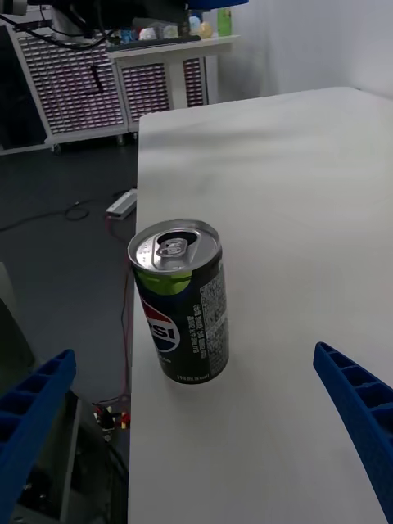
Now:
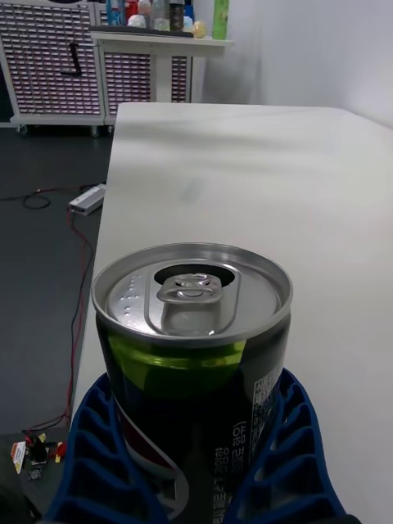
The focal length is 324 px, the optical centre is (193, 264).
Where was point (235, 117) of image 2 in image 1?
[243, 113]
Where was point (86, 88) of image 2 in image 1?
[108, 101]
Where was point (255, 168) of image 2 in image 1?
[258, 157]
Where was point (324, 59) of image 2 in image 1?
[325, 41]
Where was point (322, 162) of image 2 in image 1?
[319, 143]
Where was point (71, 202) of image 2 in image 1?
[108, 209]
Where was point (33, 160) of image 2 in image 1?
[69, 175]
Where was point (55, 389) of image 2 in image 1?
[114, 374]
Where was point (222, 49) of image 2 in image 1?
[229, 45]
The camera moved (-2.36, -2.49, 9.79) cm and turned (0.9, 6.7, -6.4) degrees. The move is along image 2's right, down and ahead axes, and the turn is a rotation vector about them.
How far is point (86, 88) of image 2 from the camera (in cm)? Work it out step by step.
Match in image 1: (108, 101)
Lens distortion: small
With the camera's turn undone = (108, 101) rotated by (-0.9, -6.7, 6.4) degrees = (86, 91)
Disparity in y = 91 - 88 = 3 px, too small to triangulate
Depth by eye ~ 304.5 cm
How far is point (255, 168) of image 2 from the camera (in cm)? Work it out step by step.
Match in image 1: (258, 157)
Lens distortion: small
With the camera's turn undone = (258, 157) rotated by (-0.9, -6.7, 6.4) degrees = (230, 170)
Disparity in x = 230 - 255 = -25 px
Pixels from centre = 230 - 193 = 37 px
Depth = (focal length * move right - pixels from centre * move ahead) / disparity = (324 * (-2.36) - 37 * 9.79) / (-25) = (-764.64 - 362.23) / (-25) = -1126.87 / (-25) = 45.1 cm
